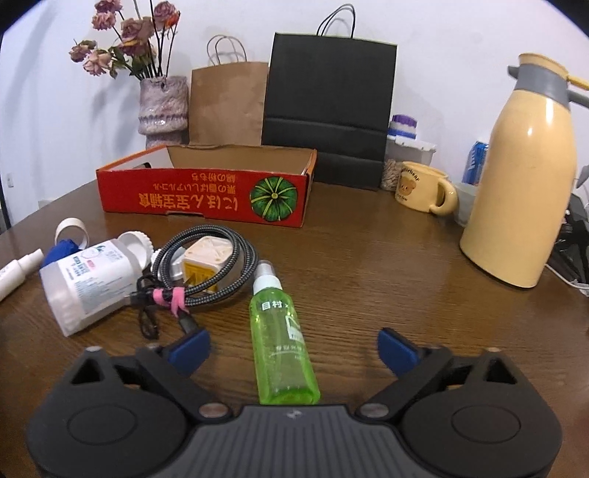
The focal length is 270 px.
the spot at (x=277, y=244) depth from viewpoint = 311 millimeters
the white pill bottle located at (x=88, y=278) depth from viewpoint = 159 millimeters
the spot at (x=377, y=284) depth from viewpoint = 259 millimeters
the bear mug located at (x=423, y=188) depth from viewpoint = 447 millimeters
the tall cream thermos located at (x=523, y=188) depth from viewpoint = 228 millimeters
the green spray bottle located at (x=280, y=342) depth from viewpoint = 150 millimeters
